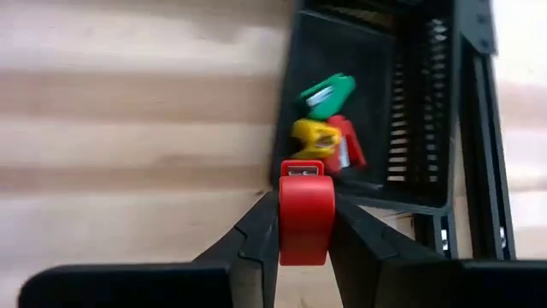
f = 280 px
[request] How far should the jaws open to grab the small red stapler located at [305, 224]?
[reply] 1.8 centimetres
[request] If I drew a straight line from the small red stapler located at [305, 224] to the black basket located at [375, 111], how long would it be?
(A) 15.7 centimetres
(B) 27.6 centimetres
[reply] (A) 15.7 centimetres
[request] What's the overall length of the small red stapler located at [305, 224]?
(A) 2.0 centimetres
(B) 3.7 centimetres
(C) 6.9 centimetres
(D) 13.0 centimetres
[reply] (B) 3.7 centimetres
